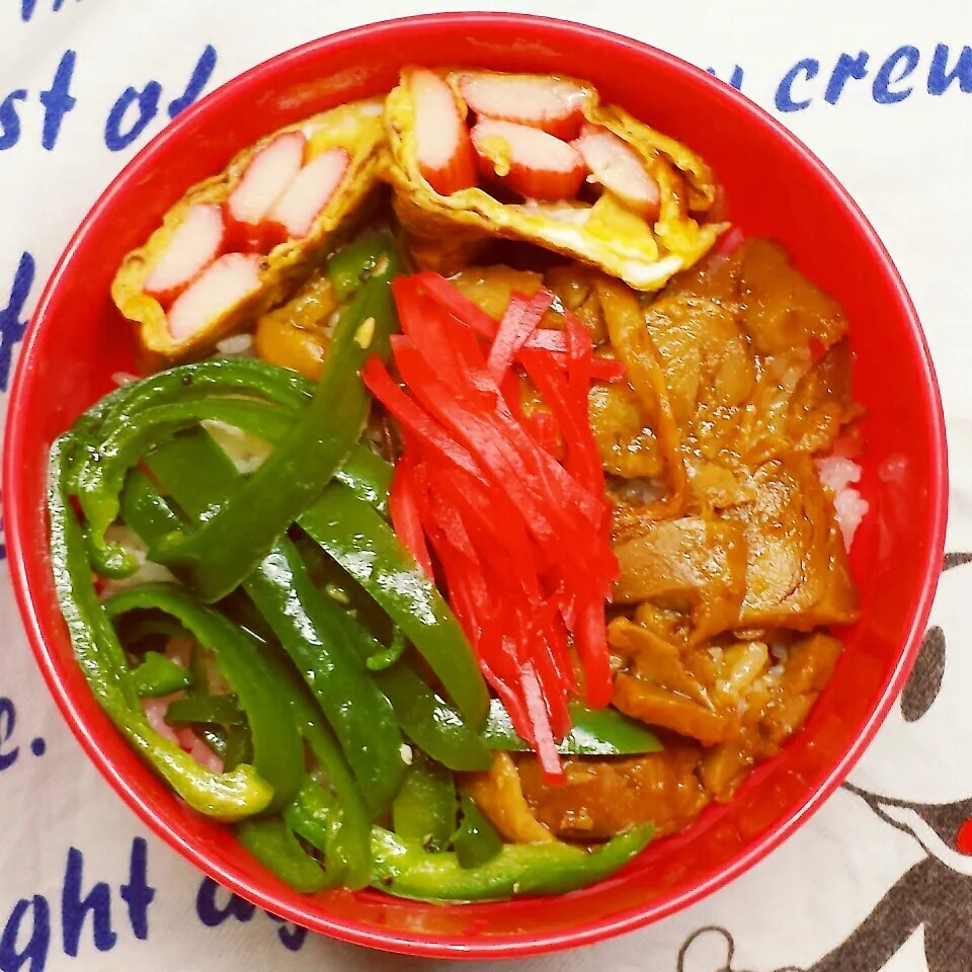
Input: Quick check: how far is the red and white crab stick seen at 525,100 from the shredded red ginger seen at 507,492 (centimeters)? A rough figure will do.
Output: roughly 6 cm
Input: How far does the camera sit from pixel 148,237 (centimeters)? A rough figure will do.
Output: roughly 24 cm
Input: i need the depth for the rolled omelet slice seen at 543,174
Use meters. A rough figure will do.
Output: roughly 0.24 m
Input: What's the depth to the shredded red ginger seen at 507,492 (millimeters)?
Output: roughly 222 mm
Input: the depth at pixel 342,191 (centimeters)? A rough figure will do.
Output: roughly 24 cm
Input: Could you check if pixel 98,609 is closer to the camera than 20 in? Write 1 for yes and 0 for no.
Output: 1
